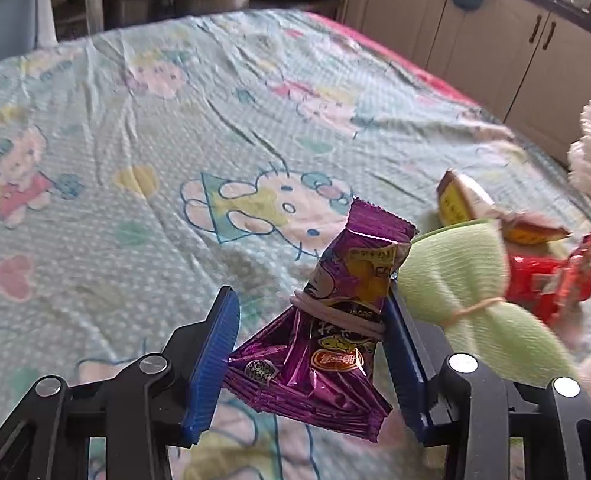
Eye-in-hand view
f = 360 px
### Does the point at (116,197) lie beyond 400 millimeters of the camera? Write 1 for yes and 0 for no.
0

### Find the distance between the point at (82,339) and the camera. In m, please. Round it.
approximately 0.16 meters

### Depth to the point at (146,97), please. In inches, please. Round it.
approximately 12 inches

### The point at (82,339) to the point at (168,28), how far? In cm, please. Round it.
approximately 44 centimeters

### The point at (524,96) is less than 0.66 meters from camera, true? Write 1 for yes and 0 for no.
0

